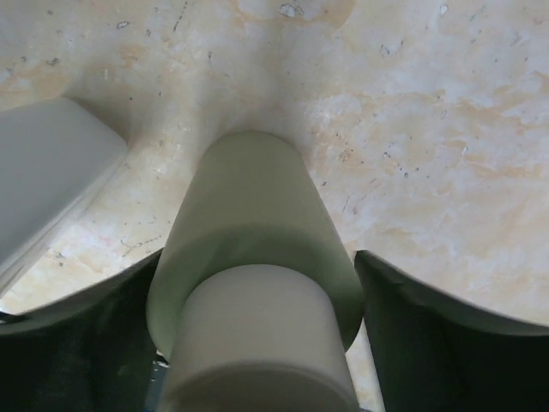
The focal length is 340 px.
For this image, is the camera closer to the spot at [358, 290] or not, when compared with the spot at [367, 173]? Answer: Yes.
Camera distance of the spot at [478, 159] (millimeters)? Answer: 218 millimetres.
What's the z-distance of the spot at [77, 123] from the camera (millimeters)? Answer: 169 millimetres.
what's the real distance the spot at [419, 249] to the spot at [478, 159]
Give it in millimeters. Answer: 73 millimetres.
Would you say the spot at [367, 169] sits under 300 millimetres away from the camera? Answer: Yes.
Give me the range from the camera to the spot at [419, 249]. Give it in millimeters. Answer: 246 millimetres.
